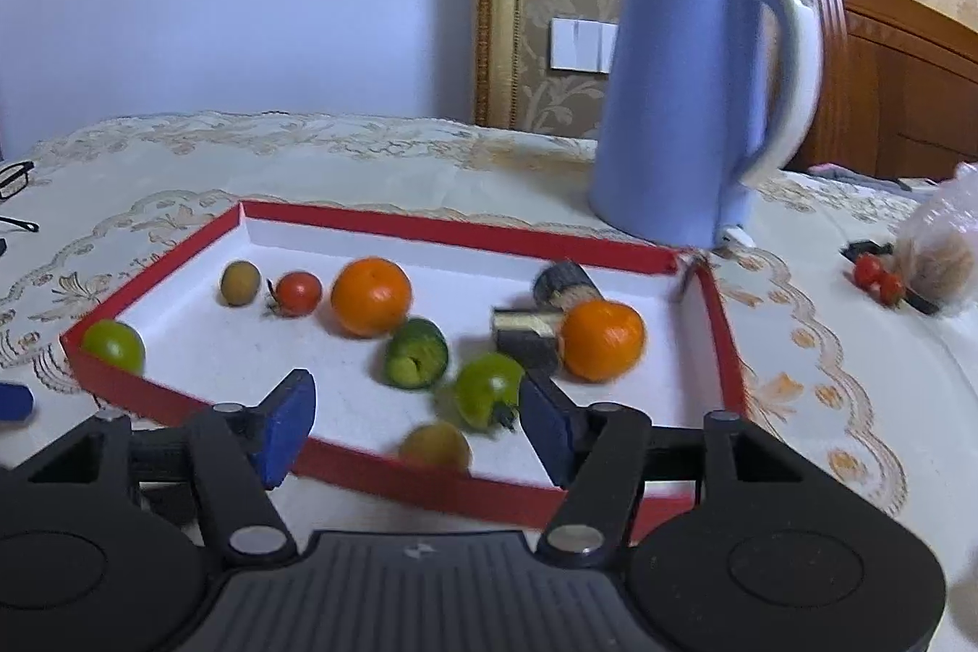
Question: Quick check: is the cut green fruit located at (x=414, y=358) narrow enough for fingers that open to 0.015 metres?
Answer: No

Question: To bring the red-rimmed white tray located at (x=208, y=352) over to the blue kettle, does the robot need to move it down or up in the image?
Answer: Up

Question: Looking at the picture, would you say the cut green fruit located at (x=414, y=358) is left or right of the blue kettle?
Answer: Left

